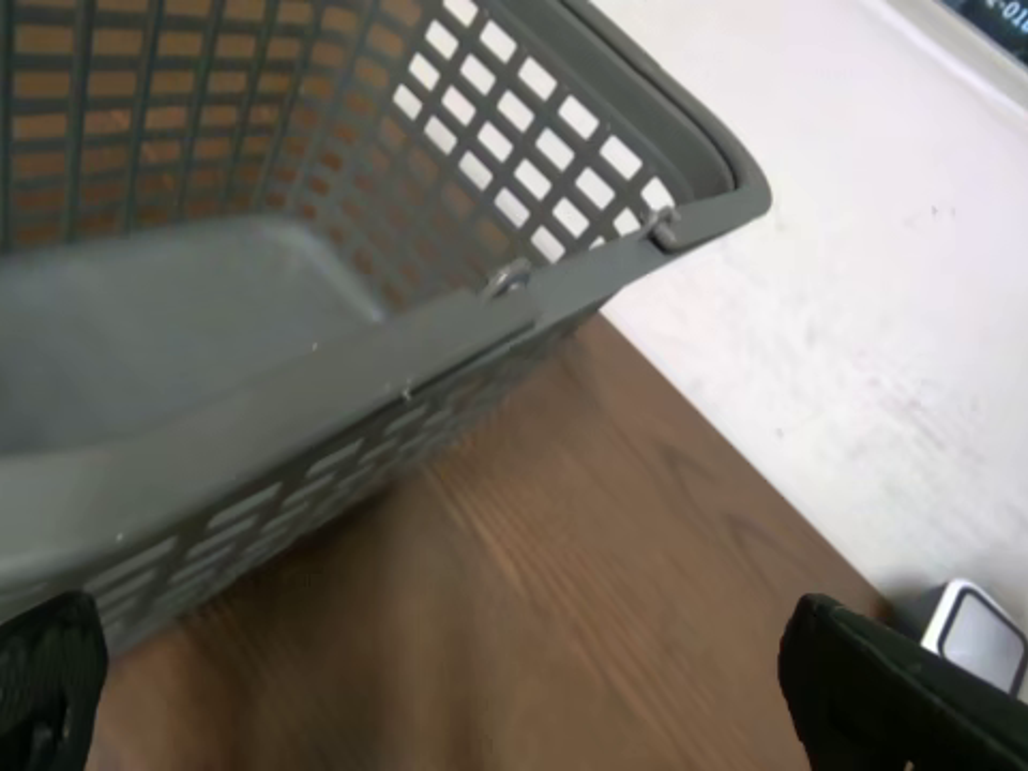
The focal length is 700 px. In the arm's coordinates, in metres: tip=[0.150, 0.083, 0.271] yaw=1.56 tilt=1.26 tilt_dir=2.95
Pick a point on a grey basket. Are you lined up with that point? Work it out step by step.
Grey basket: pixel (463, 129)
Going straight down, the gripper lands: below the picture
Error right in the picture ≈ 0.063 m
Error up in the picture ≈ 0.376 m
Picture right, in the arm's axes = (cos(yaw), sin(yaw)) = (cos(1.56), sin(1.56)) = (0.011, 1.000)
Picture up, in the arm's axes = (-sin(yaw), cos(yaw)) = (-1.000, 0.011)
Move = error right × picture right + error up × picture up = 0.063 × (0.011, 1.000) + 0.376 × (-1.000, 0.011) = (-0.375, 0.067) m
New position = tip + move = (0.150, 0.083) + (-0.375, 0.067) = (-0.225, 0.150) m
Length of the move = √((-0.375)² + 0.067²) = 0.381 m
Lined up (within 0.02 m)? 0.381 ≥ 0.02, so no
